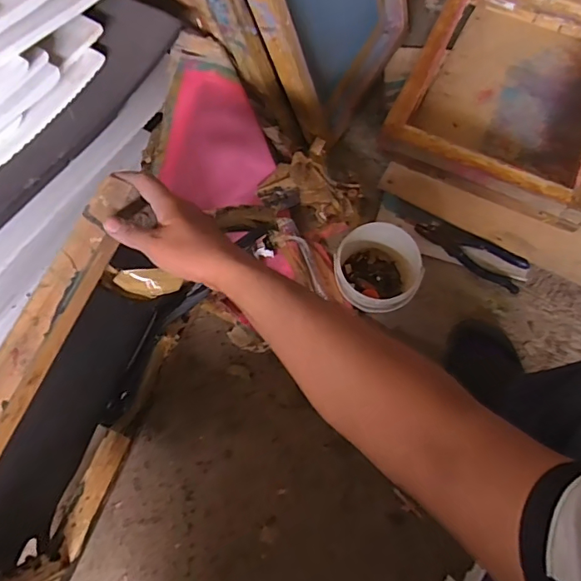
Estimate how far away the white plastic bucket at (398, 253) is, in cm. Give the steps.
Edge pixels: (377, 221), (377, 314)
True size parallel to the image plane ≈ 14.8 cm
Size in pixels = 314 − 221 = 93 px
Focal length ≈ 480 px
Distance = focal length × true size / size in pixels = 480 × 14.8 / 93 = 76.4 cm
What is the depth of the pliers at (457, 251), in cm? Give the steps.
Edge pixels: (414, 228), (515, 280)
True size parallel to the image plane ≈ 19.8 cm
Size in pixels = √((515 − 414)² + (280 − 228)²) = 114 px
Distance = focal length × true size / size in pixels = 480 × 19.8 / 114 = 83.4 cm
